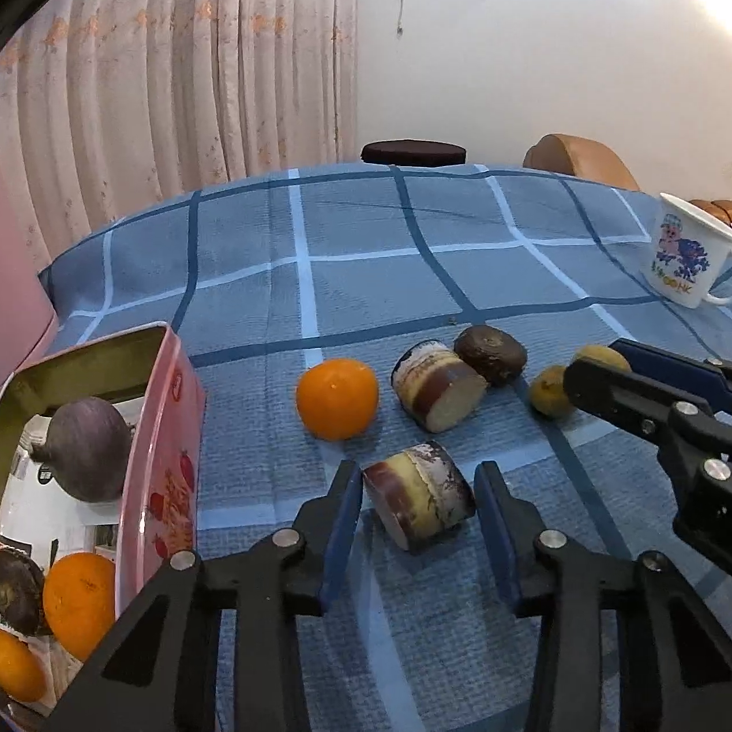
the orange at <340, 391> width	3.6cm.
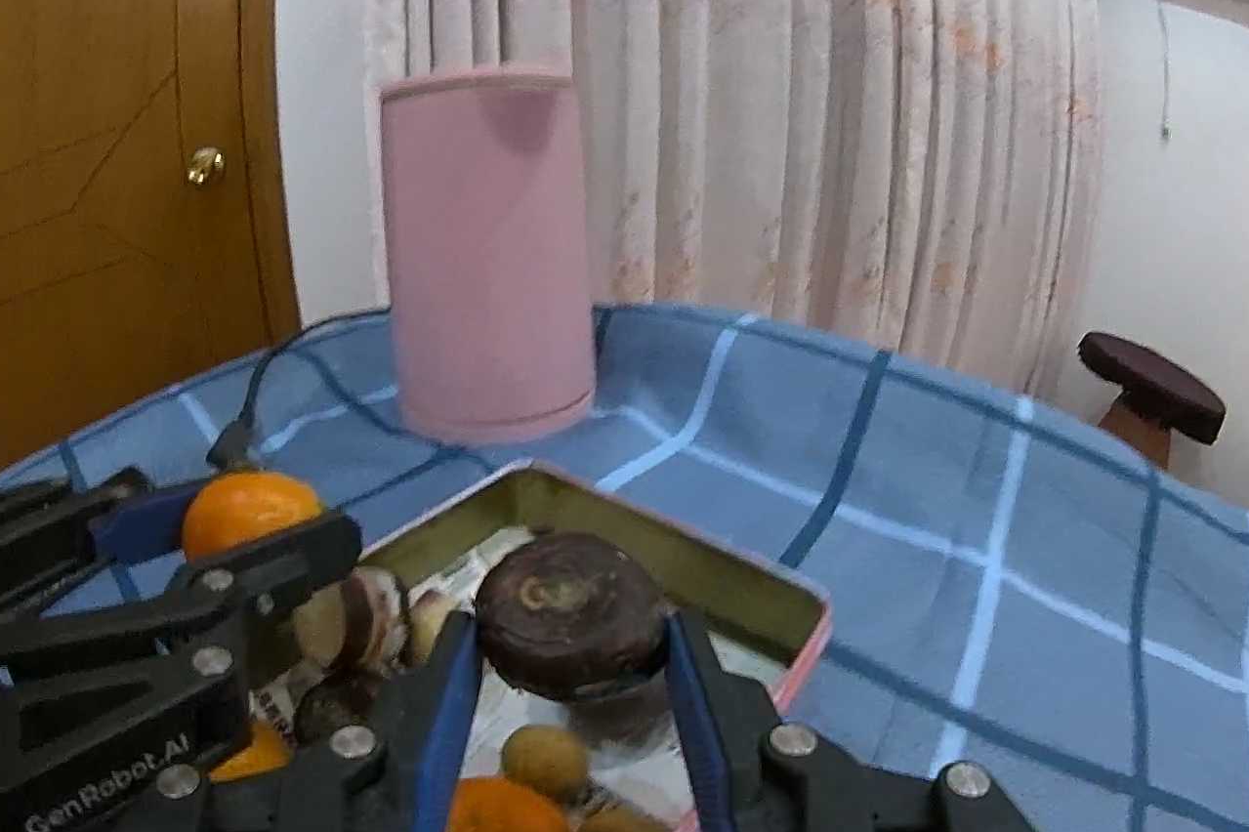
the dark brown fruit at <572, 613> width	3.6cm.
